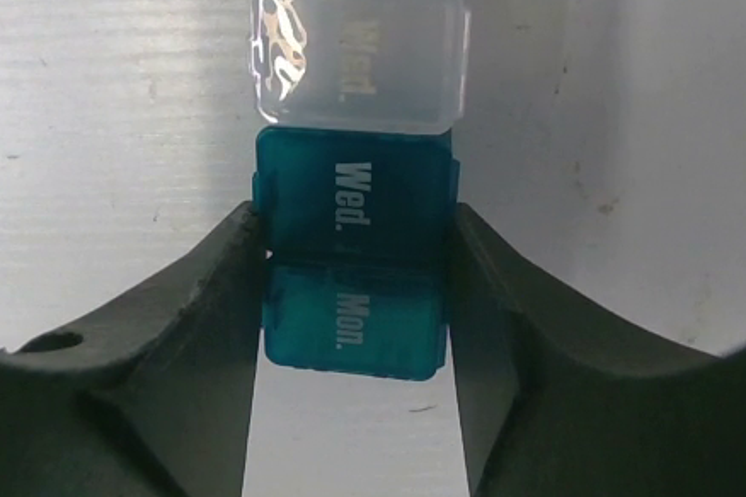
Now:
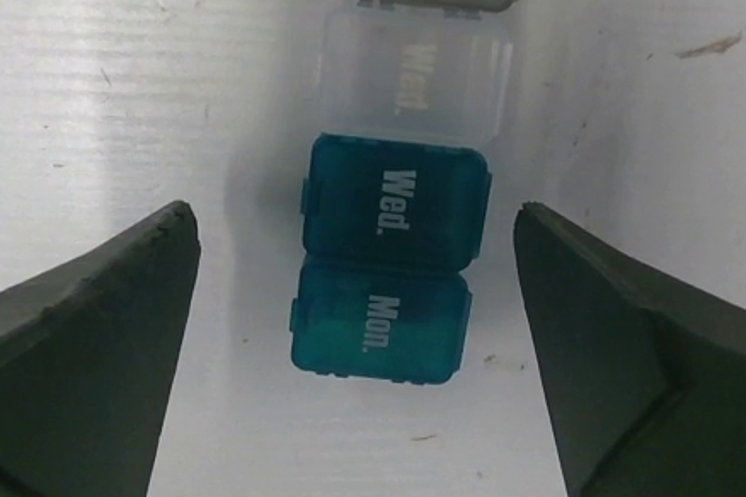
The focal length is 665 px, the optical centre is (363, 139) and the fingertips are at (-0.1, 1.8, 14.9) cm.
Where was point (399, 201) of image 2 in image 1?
[356, 195]
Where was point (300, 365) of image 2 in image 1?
[275, 360]
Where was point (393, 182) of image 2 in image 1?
[346, 175]
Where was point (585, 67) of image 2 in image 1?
[559, 4]
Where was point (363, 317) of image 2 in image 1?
[333, 314]
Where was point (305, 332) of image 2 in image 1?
[276, 330]
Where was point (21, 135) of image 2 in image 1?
out of view
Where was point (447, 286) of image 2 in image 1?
[418, 281]
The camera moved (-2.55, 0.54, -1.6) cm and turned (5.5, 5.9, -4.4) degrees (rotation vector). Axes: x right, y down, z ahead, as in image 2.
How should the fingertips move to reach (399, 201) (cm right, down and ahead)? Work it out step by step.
Same point in image 1: (356, 195)
Lens distortion: small
Corrected for the turn = (356, 195) rotated by (-5.5, -5.9, 4.4) degrees = (280, 257)
Shift in x = 280 - 399 = -119 px
Pixels from centre = 280 - 363 = -83 px
Depth = (focal length · move right - pixels from centre · move ahead) / shift = (665 · (-2.55) - (-83) · (-1.6)) / (-119) = (-1695.75 - 132.8) / (-119) = -1828.55 / (-119) = 15.4 cm
Right of the camera = (x - centre x) · depth / focal length = (399 - 363) · 15.4 / 665 = 0.8 cm
Down from the camera = (y - centre y) · depth / focal length = (201 - 139) · 15.4 / 665 = 1.4 cm
Offset = (right, down, depth) - fingertips = (0.8, 1.4, 15.4) - (-0.1, 1.8, 14.9) = (0.9, -0.4, 0.5) cm
Between the fingers? maybe
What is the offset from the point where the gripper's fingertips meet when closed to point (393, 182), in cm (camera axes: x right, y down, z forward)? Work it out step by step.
Same point in image 1: (346, 175)
Lens distortion: small
Corrected for the turn = (346, 175) rotated by (-5.5, -5.9, 4.4) degrees = (271, 236)
Shift in x = 271 - 393 = -122 px
Pixels from centre = 271 - 363 = -92 px
Depth = (focal length · move right - pixels from centre · move ahead) / shift = (665 · (-2.55) - (-92) · (-1.6)) / (-122) = (-1695.75 - 147.2) / (-122) = -1842.95 / (-122) = 15.1 cm
Right of the camera = (x - centre x) · depth / focal length = (393 - 363) · 15.1 / 665 = 0.7 cm
Down from the camera = (y - centre y) · depth / focal length = (182 - 139) · 15.1 / 665 = 1.0 cm
Offset = (right, down, depth) - fingertips = (0.7, 1.0, 15.1) - (-0.1, 1.8, 14.9) = (0.8, -0.8, 0.2) cm
Between the fingers? maybe
